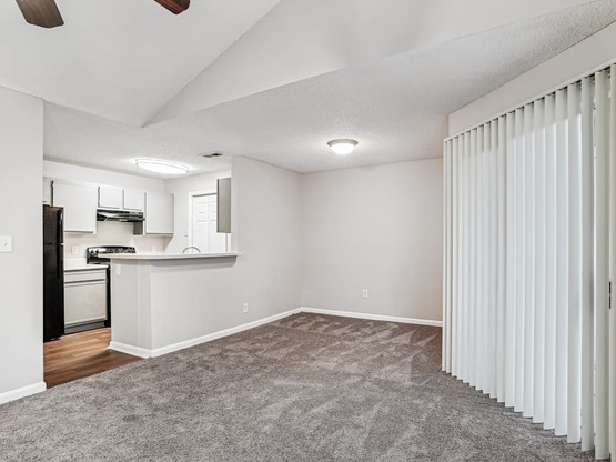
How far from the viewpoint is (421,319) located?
4808 millimetres

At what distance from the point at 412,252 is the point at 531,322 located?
2686 millimetres

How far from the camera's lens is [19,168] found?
9.23ft

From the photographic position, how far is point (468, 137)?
9.31ft

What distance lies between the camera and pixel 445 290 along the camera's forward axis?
313 centimetres

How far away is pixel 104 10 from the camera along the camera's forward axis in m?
2.38

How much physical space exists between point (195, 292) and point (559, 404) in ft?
11.7

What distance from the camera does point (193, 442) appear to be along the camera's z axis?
2.09m

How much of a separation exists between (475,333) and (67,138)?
179 inches

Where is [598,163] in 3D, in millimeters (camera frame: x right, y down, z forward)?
(1557, -359, 1796)

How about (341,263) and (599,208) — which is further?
(341,263)

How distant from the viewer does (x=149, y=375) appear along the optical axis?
3173mm

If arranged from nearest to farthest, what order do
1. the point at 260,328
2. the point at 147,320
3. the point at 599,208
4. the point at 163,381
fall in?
the point at 599,208 < the point at 163,381 < the point at 147,320 < the point at 260,328

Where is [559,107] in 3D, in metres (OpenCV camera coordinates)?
(1.49, -0.73, 2.00)

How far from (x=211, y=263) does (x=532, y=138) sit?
11.7 ft

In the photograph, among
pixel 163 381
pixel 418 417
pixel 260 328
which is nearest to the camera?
pixel 418 417

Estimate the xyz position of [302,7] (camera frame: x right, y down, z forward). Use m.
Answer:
(-0.03, -1.55, 2.45)

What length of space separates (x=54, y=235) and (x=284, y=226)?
2.94 m

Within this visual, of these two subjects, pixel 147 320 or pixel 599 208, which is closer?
pixel 599 208

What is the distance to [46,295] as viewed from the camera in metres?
4.43

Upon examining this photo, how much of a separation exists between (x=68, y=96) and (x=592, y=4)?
11.6 feet

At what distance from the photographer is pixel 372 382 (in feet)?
9.48

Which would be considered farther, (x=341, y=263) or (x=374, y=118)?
(x=341, y=263)
